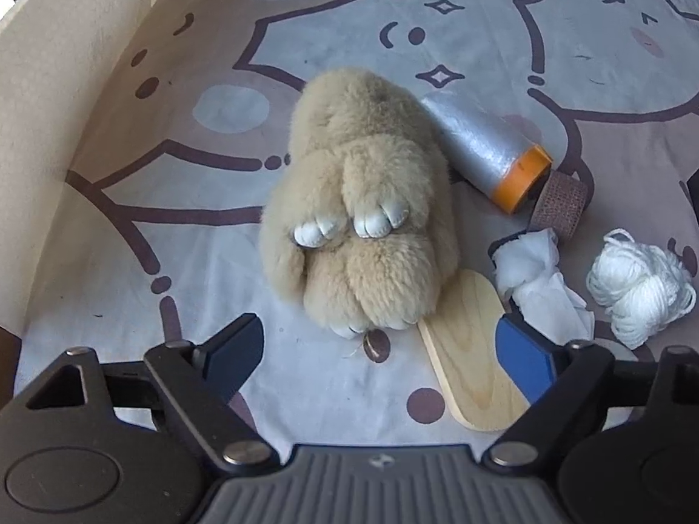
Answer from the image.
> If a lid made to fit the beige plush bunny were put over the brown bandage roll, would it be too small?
no
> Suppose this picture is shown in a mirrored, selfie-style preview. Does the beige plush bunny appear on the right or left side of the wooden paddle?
right
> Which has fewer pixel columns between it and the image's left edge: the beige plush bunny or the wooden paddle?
the beige plush bunny
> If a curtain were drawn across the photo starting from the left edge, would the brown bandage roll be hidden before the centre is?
no
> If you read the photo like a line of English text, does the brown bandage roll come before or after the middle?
after
